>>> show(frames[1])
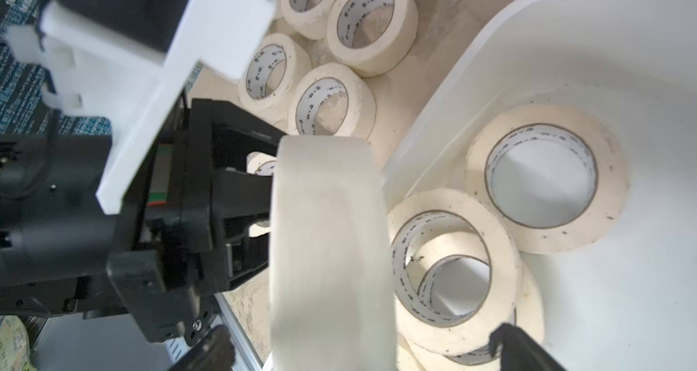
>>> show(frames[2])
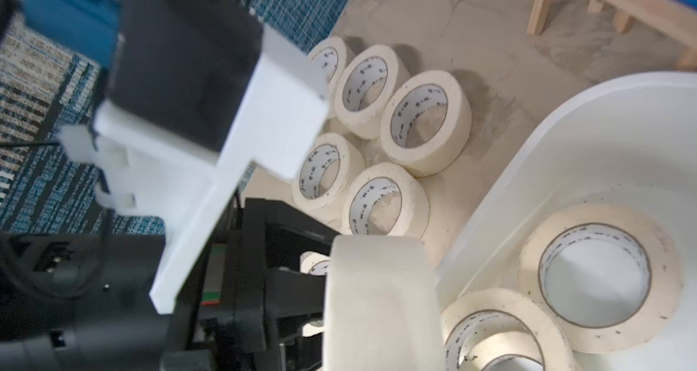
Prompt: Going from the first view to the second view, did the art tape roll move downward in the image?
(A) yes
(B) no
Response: (A)

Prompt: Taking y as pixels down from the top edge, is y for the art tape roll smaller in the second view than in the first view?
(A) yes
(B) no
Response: (B)

